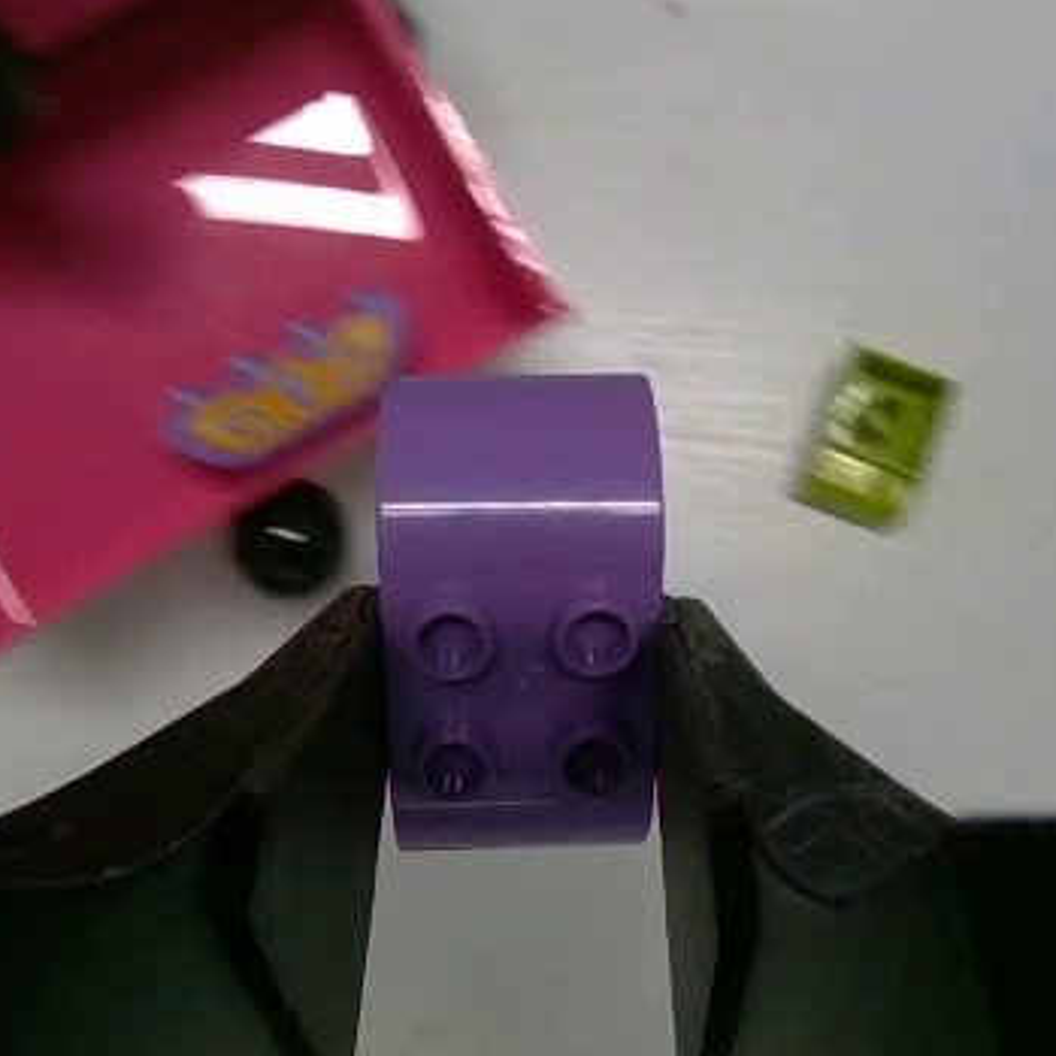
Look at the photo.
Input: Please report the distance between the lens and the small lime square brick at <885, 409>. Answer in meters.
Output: 0.358 m
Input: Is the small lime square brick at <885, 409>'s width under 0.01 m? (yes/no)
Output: no
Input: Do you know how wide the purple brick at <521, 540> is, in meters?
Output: 0.032 m
